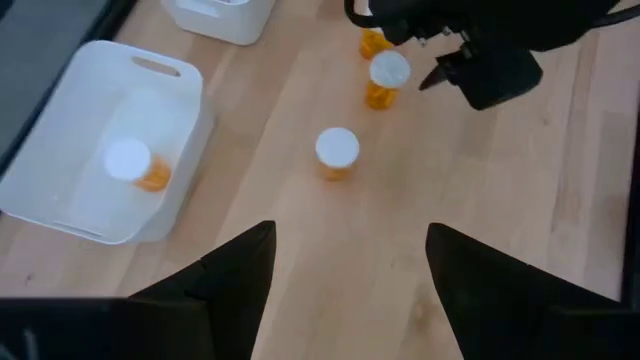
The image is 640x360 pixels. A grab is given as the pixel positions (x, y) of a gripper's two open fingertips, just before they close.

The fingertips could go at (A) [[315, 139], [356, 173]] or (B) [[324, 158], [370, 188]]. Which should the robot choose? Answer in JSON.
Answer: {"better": "A", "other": "finger_hits_object"}

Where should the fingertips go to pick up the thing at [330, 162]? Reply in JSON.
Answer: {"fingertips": [[307, 148], [363, 164]]}

